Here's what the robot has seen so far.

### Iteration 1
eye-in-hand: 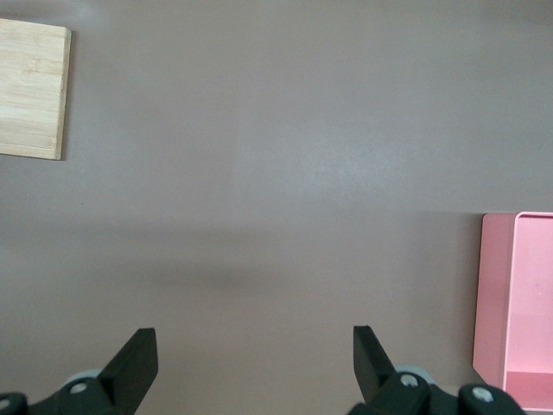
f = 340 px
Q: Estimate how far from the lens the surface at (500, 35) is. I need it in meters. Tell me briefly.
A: Depth: 0.60 meters.
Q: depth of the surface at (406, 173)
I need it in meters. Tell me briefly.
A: It's roughly 0.61 meters from the lens.
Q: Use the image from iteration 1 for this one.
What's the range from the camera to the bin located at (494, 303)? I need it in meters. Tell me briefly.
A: 0.57 meters, roughly.

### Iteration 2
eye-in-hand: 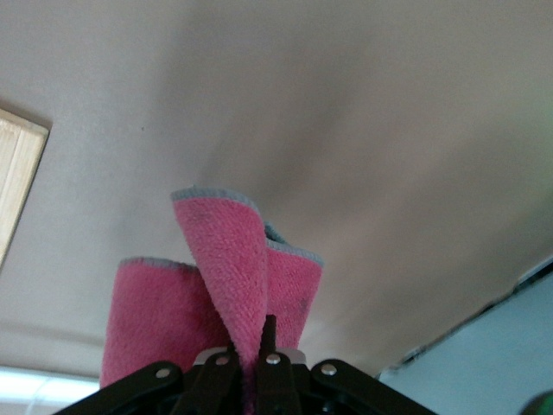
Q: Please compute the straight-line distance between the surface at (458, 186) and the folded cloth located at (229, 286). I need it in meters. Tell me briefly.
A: Straight line: 0.44 meters.
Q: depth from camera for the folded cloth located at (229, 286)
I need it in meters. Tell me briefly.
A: I'd say 0.14 meters.
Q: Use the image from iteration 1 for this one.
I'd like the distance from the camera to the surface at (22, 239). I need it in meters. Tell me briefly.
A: It's roughly 0.63 meters from the lens.

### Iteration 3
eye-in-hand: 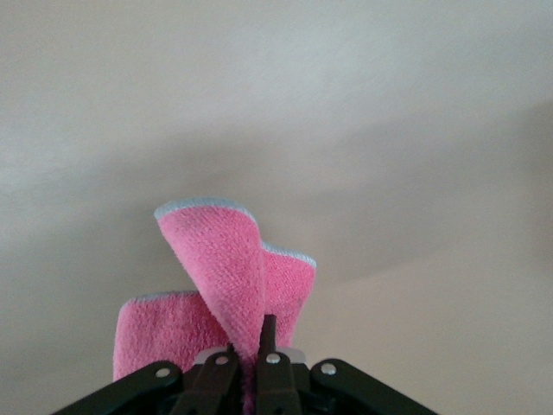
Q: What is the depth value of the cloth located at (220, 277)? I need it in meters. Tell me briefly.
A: Depth: 0.14 meters.
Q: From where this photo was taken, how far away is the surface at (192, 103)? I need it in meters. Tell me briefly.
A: It's 0.31 meters away.
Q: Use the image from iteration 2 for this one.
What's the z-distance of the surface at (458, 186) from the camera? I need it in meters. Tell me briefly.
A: Around 0.48 meters.
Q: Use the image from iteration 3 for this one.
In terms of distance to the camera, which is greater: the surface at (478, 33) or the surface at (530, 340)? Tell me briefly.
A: The surface at (530, 340).
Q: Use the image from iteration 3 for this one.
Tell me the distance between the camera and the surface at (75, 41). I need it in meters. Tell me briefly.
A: Close to 0.29 meters.
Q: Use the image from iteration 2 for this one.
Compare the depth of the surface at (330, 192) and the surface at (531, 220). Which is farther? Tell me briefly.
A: The surface at (531, 220) is more distant.
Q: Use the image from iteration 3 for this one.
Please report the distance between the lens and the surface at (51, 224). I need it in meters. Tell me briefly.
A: Depth: 0.33 meters.
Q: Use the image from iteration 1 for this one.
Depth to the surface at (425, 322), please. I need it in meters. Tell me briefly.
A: 0.63 meters, roughly.
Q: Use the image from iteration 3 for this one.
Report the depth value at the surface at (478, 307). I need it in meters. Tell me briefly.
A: Somewhere near 0.39 meters.
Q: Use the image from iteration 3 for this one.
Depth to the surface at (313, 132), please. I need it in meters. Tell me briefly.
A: It's about 0.32 meters away.
